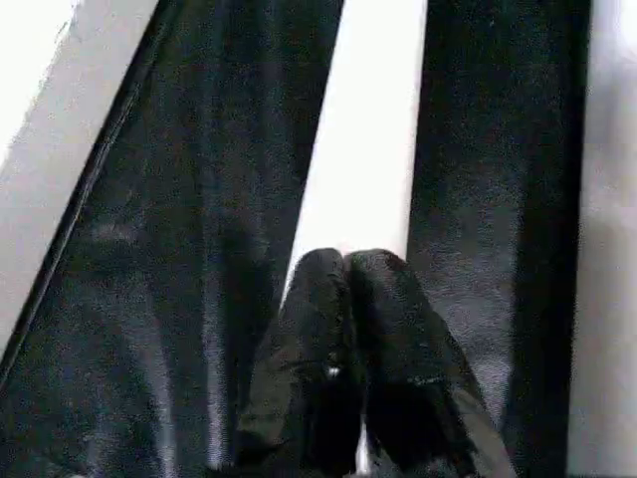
Q1. So how far away from us is pixel (148, 418) in this picture in cm?
A1. 15.1 cm

Q2. Where along the depth axis is pixel (454, 258), counting from the camera in cm?
A2. 14.5 cm

Q3. How far off is pixel (146, 163) from whoever took this picture in cm?
A3. 17.7 cm

Q4. From where this photo was taken, how far away is pixel (63, 382) in cm?
A4. 16.0 cm

Q5. Guess how far pixel (86, 461) is from the lens. (in cm)
A5. 15.1 cm

Q6. What's the z-distance of pixel (85, 330) from the camera in cm?
A6. 16.4 cm

